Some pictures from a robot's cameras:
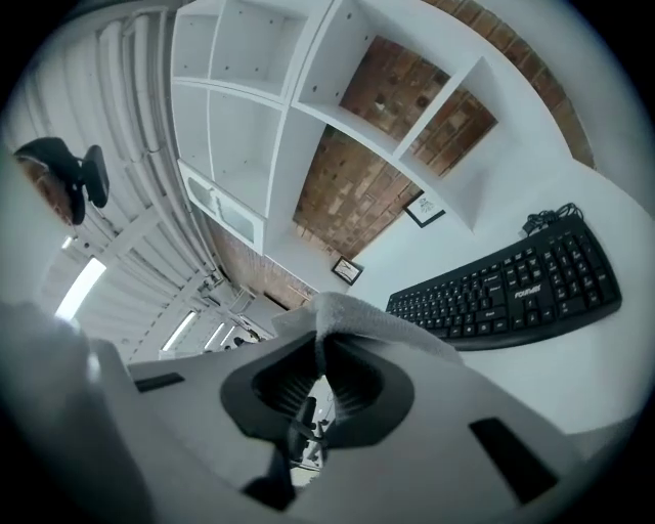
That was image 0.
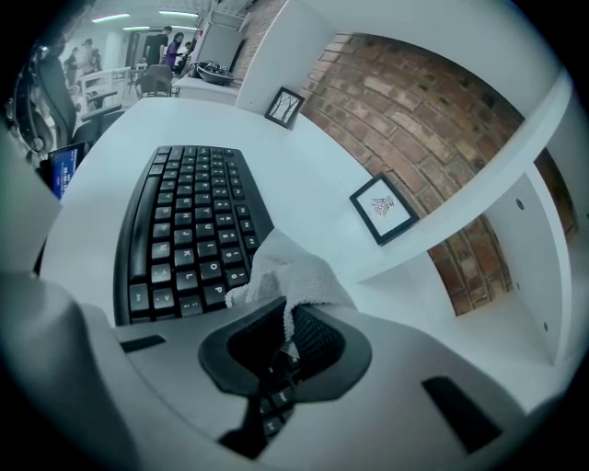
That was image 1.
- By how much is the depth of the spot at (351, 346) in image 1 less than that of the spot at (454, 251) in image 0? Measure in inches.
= 10.4
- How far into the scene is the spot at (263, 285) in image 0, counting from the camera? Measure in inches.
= 93.8
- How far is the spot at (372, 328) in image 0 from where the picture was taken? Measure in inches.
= 4.1
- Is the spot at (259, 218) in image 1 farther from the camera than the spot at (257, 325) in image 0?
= No.
